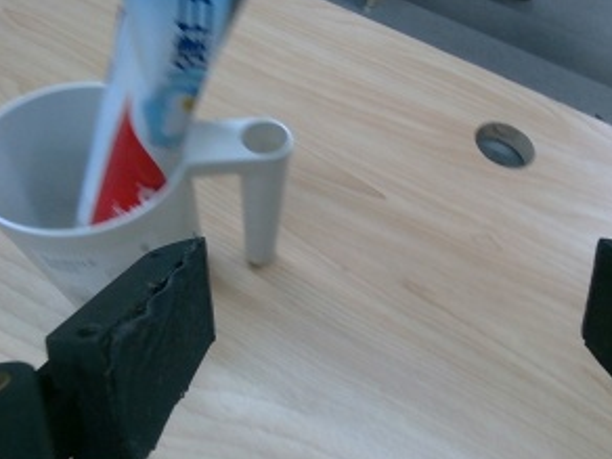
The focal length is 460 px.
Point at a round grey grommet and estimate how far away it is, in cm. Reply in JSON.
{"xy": [506, 143], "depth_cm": 36.6}
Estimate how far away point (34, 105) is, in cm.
18.1
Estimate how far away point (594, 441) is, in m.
0.239
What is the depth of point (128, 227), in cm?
15.9
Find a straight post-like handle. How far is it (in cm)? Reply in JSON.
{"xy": [258, 189], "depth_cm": 20.0}
